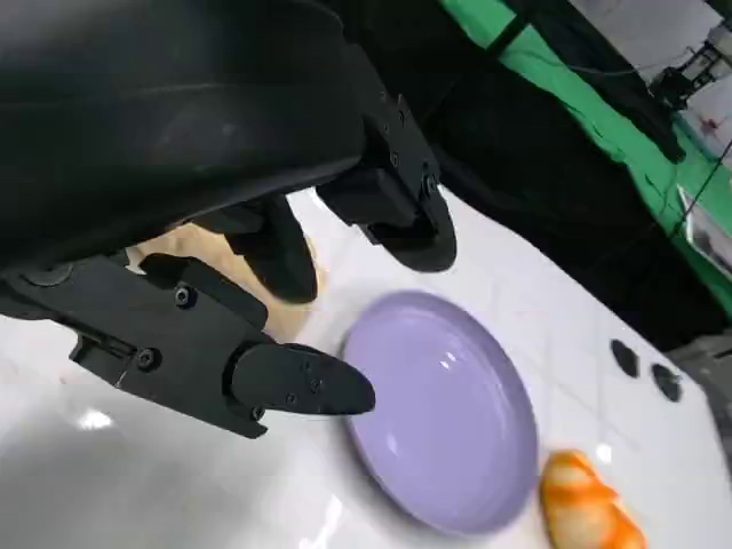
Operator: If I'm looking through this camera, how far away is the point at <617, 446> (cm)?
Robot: The camera is 49.7 cm from the point at <617, 446>.
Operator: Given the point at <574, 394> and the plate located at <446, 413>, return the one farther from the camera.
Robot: That's the point at <574, 394>.
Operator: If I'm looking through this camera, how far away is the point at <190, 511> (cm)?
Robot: About 24.5 cm from the camera.
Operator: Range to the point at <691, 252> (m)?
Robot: Around 0.815 m.
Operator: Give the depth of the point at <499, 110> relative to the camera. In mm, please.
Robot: I'd estimate 811 mm.
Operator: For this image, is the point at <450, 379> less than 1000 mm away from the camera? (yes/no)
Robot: Yes
